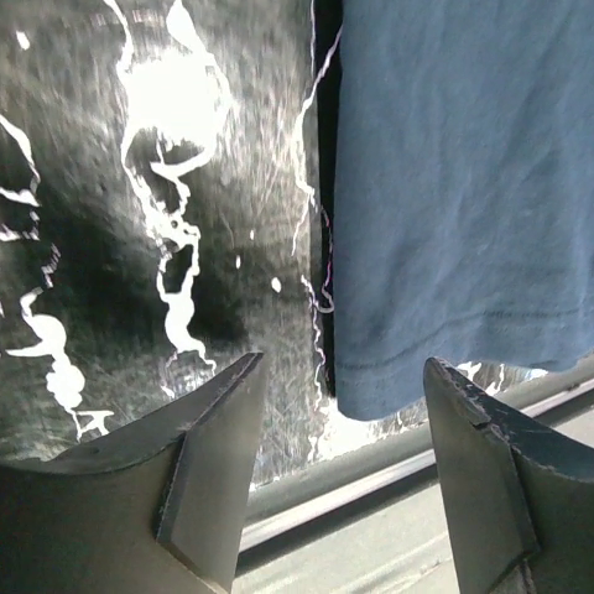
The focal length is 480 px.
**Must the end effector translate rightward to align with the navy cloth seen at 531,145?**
Yes

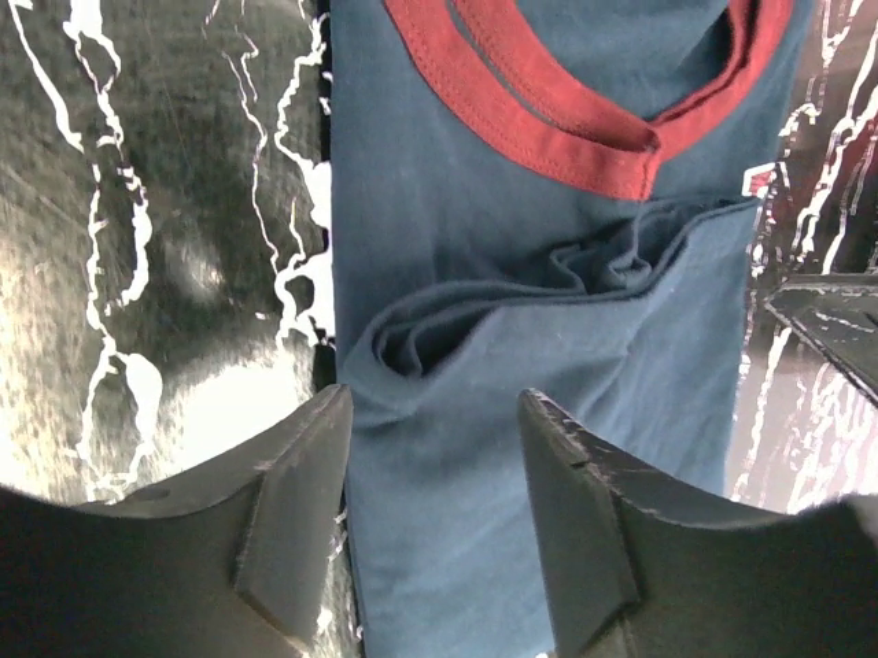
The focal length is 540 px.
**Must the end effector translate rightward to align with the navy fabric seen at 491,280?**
Yes

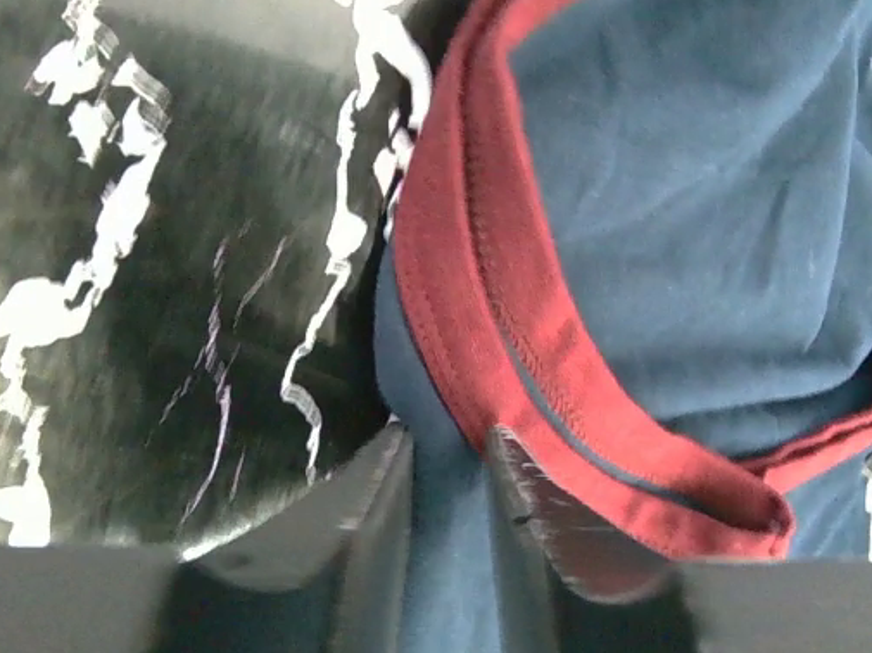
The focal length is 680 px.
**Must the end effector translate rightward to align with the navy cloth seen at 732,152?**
Yes

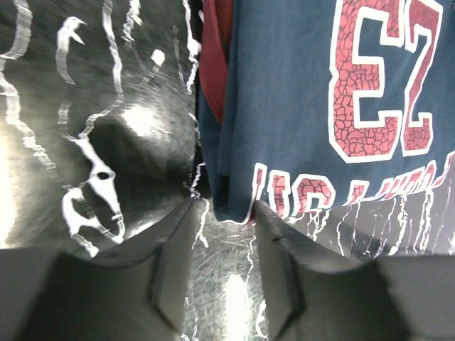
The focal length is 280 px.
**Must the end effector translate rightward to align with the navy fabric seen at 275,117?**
Yes

